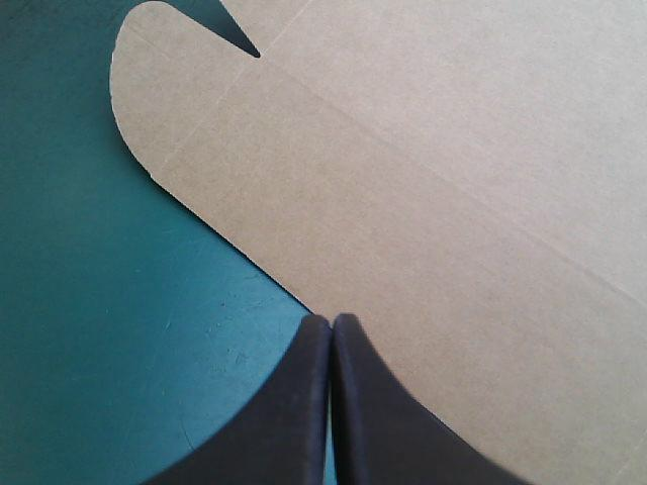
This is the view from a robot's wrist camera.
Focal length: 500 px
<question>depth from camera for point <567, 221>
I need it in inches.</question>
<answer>About 10.7 in from the camera.</answer>
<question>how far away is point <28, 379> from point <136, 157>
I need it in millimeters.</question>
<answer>Somewhere around 138 mm.</answer>
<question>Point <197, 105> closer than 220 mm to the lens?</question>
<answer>no</answer>
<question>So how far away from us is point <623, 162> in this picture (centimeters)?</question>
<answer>That's 28.1 cm.</answer>
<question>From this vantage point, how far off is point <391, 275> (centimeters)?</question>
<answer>27.1 cm.</answer>
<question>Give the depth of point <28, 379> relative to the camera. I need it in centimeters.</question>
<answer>About 23.9 cm.</answer>
